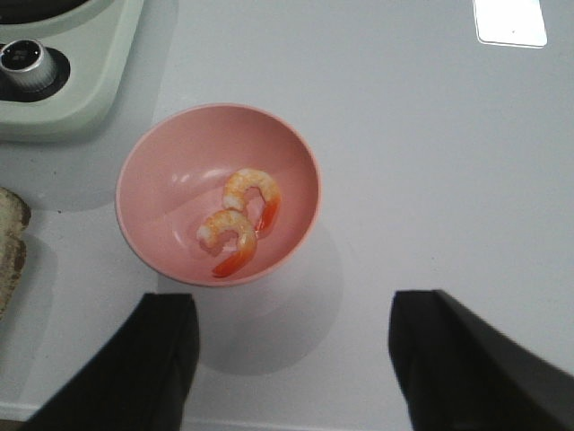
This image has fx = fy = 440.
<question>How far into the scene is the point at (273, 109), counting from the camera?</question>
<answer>39.1 centimetres</answer>
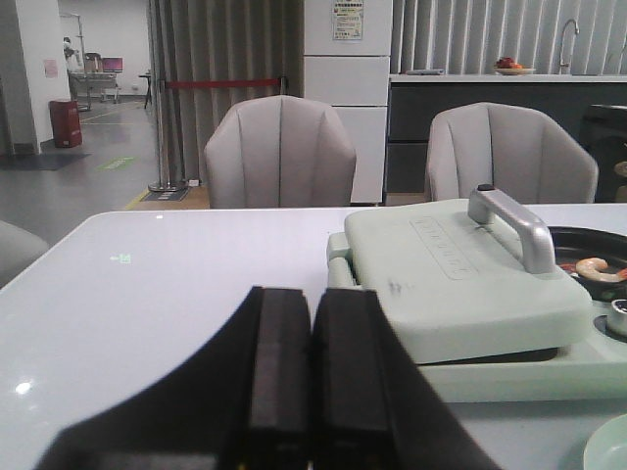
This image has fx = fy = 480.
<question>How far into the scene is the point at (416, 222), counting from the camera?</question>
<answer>51.9 centimetres</answer>
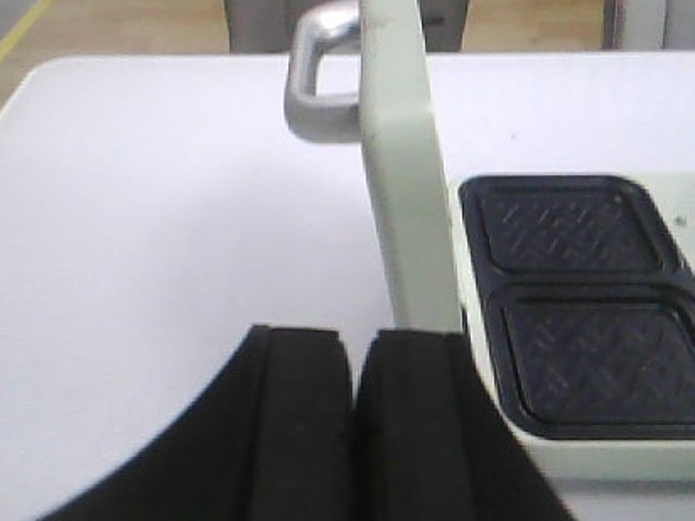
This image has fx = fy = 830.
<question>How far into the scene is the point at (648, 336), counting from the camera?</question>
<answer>49.2 centimetres</answer>
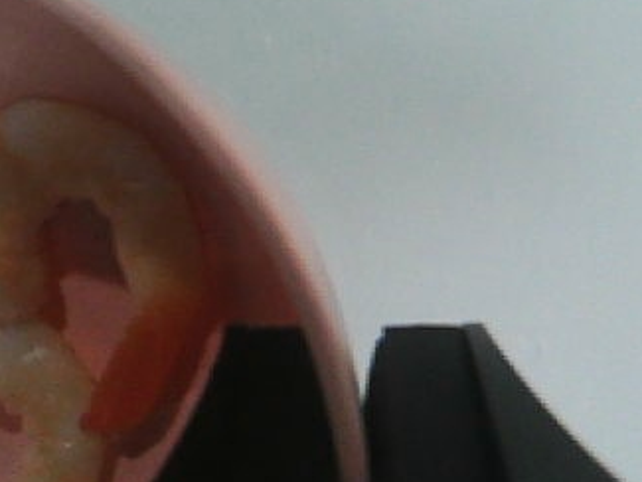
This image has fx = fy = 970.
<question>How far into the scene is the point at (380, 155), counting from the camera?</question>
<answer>23.9 centimetres</answer>
